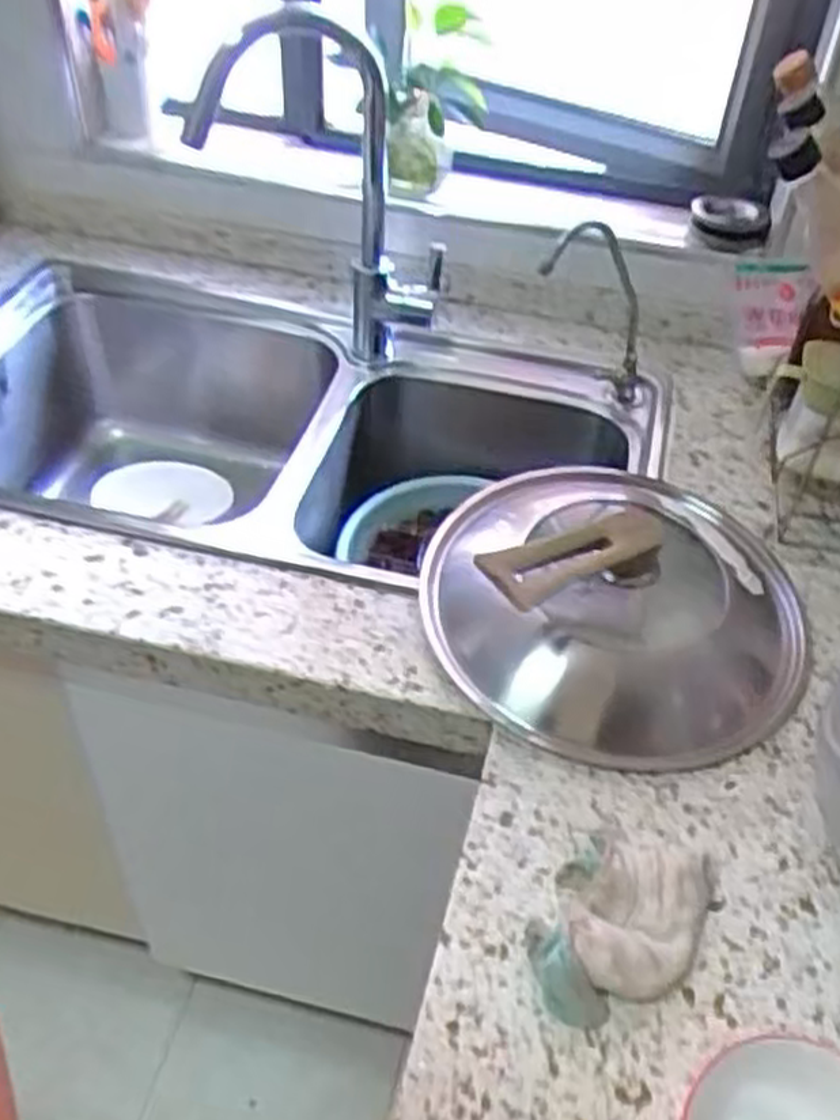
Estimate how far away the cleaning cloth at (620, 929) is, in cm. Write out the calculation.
Edges: (601, 829), (600, 1026)
True size ≈ 12.8 cm
Apparent size = √((601 − 600)² + (1026 − 829)²) = 197 px
Focal length ≈ 1000 px
Distance from the camera = focal length × true size / apparent size = 1000 × 12.8 / 197 = 65.0 cm
